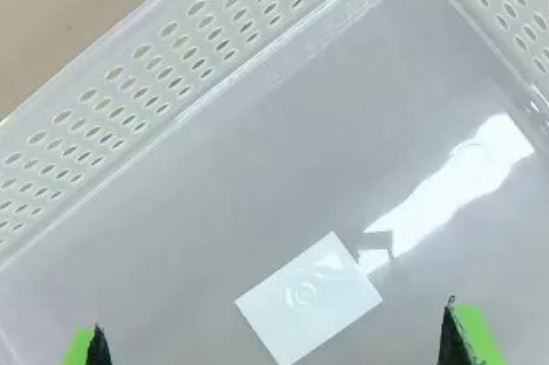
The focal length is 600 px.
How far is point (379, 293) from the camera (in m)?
0.234
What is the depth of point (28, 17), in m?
0.274
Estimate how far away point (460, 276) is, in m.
0.230
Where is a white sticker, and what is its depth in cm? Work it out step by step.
Position in the image: (306, 312)
Edge pixels: (257, 337), (357, 266)
Apparent span = √((357 - 257)² + (337 - 266)²) = 123 px
True span ≈ 5.0 cm
Depth = focal length · true span / apparent span = 600 · 5.0 / 123 = 24.4 cm
